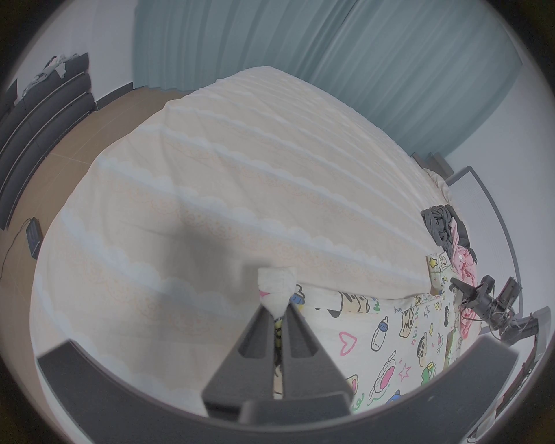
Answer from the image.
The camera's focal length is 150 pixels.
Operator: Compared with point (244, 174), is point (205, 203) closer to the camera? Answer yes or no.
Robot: Yes
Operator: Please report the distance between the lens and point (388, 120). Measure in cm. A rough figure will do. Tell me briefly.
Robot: Somewhere near 97 cm.
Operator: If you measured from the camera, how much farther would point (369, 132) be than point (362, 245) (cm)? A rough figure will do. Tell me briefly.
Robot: Estimated 36 cm.
